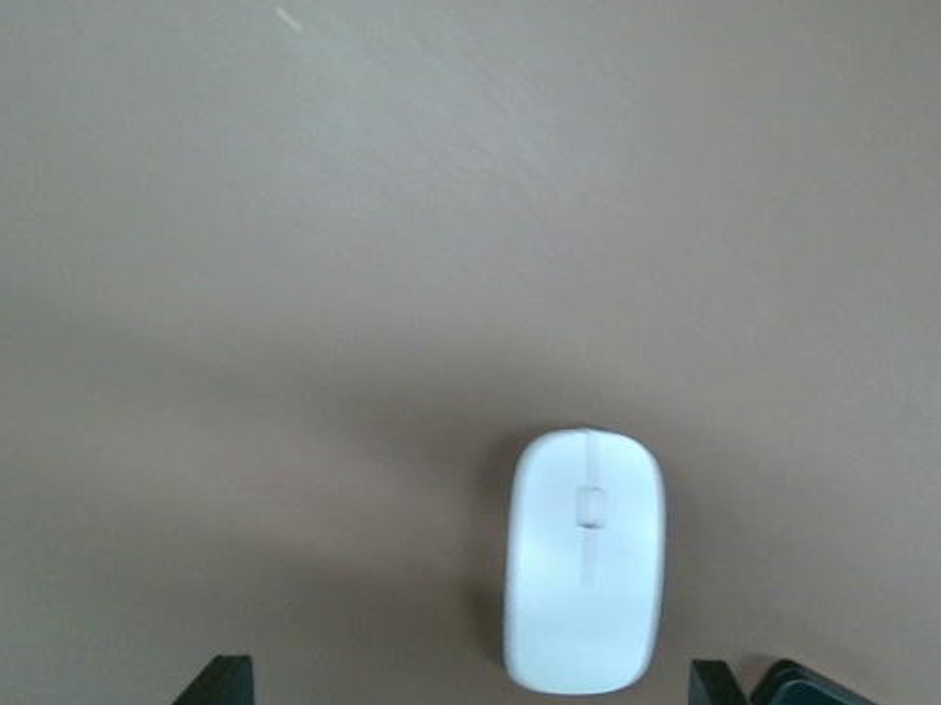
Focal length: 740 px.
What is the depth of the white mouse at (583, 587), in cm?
30.3
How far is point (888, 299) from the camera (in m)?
0.295
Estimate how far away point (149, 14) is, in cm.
26.1
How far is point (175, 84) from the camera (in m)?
0.265
